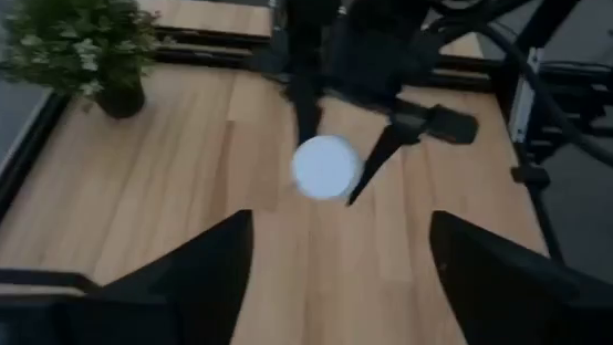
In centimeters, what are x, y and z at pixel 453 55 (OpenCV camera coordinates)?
(28.3, -22.6, 67.9)

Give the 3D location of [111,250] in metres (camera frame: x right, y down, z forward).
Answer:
(-0.241, 0.096, 0.448)

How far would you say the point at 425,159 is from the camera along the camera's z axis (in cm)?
56.3

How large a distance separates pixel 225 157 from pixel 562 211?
20.41 inches

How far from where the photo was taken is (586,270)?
1.578 ft

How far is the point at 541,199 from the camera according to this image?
0.541 metres

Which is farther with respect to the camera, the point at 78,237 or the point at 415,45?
the point at 78,237

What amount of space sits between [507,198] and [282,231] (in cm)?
34.5

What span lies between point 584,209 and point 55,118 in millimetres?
822

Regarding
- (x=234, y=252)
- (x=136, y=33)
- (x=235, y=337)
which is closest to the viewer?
(x=234, y=252)

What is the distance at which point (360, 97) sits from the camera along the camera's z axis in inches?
10.90

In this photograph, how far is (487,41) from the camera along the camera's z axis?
2.418 ft

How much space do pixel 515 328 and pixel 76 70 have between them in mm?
486

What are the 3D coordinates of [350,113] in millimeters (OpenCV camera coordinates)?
(74, -100, 604)

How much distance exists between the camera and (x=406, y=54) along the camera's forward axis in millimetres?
259

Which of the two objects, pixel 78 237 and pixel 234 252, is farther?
pixel 78 237

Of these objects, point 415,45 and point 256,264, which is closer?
point 415,45

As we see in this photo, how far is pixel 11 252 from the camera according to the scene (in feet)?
1.434

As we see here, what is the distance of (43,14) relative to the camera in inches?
15.35

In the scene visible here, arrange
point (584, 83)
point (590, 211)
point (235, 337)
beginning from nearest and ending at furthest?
point (235, 337), point (590, 211), point (584, 83)

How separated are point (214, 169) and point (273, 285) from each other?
7.48 inches

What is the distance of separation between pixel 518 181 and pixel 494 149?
0.066 m

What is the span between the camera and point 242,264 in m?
0.092
